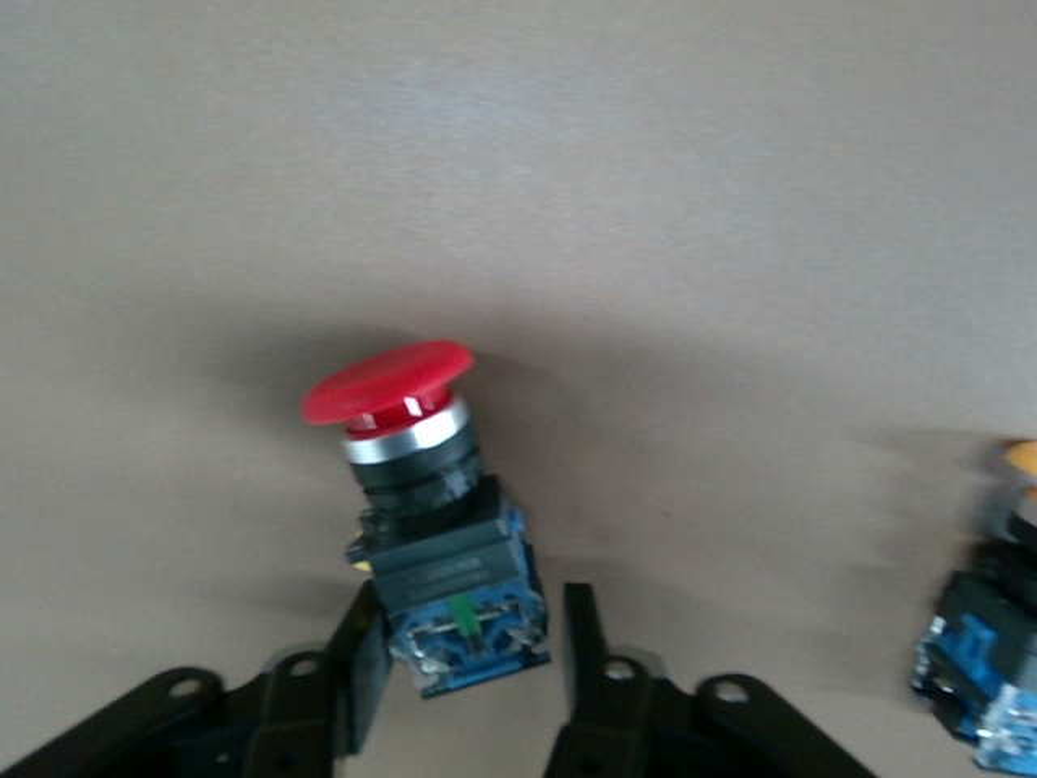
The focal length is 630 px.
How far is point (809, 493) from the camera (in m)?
0.17
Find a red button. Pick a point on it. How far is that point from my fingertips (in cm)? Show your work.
Where the fingertips would meet: pixel (481, 619), depth ≈ 16.4 cm
Red button: pixel (391, 389), depth ≈ 13.0 cm
Forward = object depth - fingertip depth = 13.0 - 16.4 = -3.4 cm
Right of the fingertips ≈ -1.6 cm
Down from the fingertips ≈ -6.0 cm
Distance = sqrt(forward^2 + right^2 + down^2) = sqrt((-3.4)^2 + (-1.6)^2 + (-6.0)^2) = 7.1 cm
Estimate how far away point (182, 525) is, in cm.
16.7
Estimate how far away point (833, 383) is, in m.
0.16
